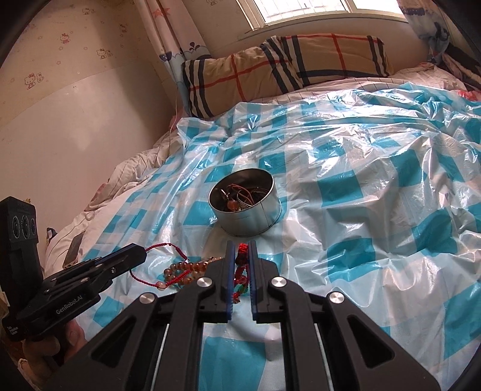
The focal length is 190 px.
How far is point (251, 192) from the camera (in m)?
0.294
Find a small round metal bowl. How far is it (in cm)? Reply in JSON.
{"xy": [251, 222], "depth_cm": 23.7}
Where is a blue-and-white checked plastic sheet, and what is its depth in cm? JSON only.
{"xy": [378, 178], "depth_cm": 18.2}
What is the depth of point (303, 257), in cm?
18.4
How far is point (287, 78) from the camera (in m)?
0.749
